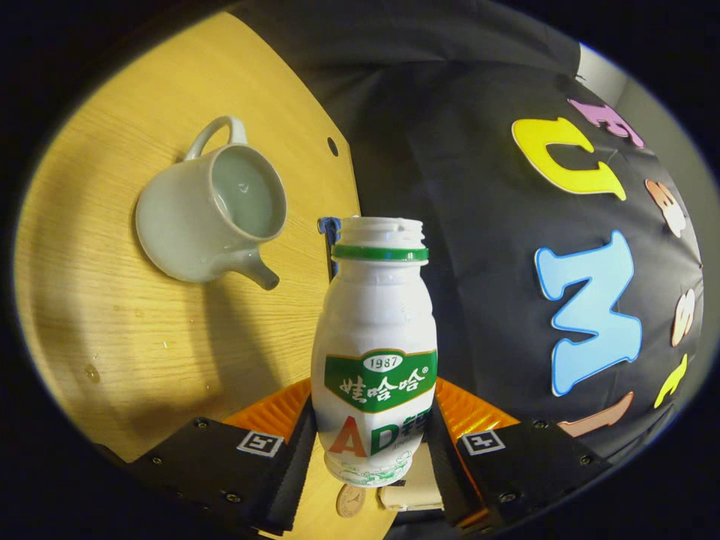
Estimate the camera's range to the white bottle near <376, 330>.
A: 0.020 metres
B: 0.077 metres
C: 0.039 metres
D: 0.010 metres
B
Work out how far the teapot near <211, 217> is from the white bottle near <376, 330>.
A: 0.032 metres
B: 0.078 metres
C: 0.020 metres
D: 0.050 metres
B
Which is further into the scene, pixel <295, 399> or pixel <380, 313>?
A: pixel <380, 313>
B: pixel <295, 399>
B
